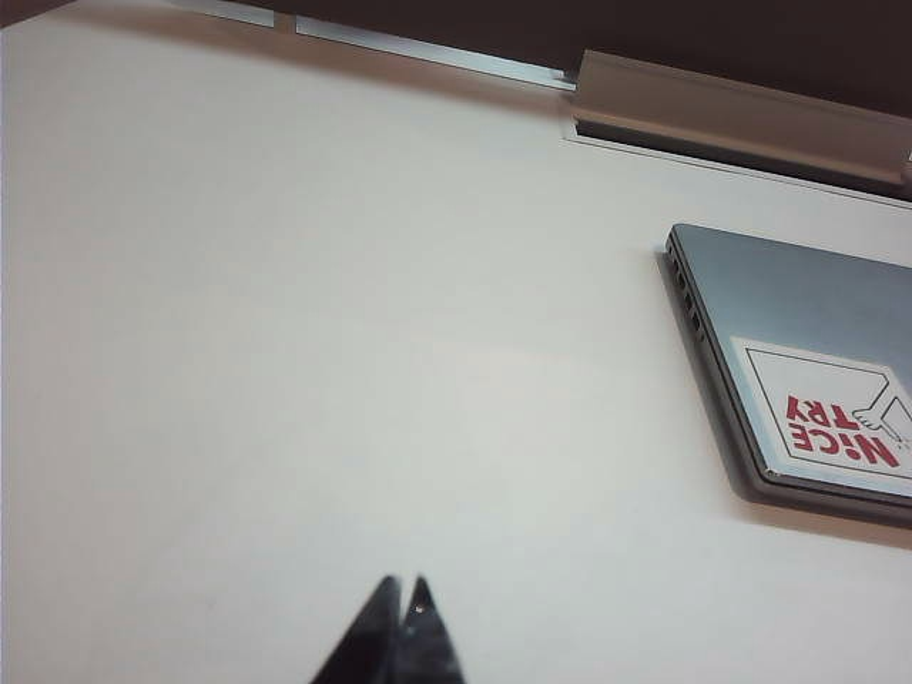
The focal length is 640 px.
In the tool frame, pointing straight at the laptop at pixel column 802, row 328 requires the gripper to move down.
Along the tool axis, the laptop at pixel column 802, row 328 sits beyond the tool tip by 26.8 centimeters.
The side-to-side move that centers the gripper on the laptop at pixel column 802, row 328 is 19.9 centimeters to the right.
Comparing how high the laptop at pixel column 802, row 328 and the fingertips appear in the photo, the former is higher.
